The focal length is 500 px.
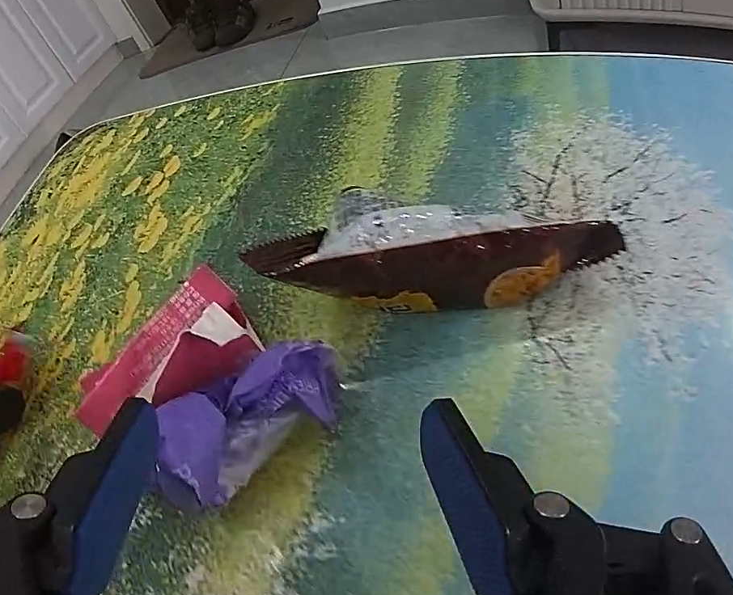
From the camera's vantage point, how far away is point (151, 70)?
1.670 m

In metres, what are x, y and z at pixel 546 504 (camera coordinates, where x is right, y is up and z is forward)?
(0.033, -0.036, 0.078)

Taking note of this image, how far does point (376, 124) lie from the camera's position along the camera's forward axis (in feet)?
0.781

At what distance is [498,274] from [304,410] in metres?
0.071

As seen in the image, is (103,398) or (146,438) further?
(103,398)

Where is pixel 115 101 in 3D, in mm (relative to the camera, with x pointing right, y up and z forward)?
(-936, 753, 1614)

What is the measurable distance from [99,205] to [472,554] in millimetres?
288

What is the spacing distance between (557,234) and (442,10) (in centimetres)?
132.9

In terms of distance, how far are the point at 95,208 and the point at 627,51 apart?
1.145 meters

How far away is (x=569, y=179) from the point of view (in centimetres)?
18.5

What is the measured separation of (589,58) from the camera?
8.86 inches

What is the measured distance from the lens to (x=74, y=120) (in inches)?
64.87

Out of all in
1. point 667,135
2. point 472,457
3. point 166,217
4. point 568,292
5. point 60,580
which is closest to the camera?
point 60,580

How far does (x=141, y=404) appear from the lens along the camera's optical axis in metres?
0.101

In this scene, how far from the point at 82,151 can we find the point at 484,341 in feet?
1.118

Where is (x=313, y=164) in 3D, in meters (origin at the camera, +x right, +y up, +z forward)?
(-0.025, 0.064, 0.234)

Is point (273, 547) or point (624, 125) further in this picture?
point (624, 125)

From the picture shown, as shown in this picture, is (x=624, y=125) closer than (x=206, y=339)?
No

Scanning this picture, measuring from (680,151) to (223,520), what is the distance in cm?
22.5

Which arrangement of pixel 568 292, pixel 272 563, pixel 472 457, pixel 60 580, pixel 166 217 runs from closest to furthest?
pixel 60 580
pixel 472 457
pixel 272 563
pixel 568 292
pixel 166 217

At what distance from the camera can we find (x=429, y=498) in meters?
0.133

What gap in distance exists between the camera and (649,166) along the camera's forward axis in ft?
0.578

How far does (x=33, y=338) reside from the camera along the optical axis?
22.2cm
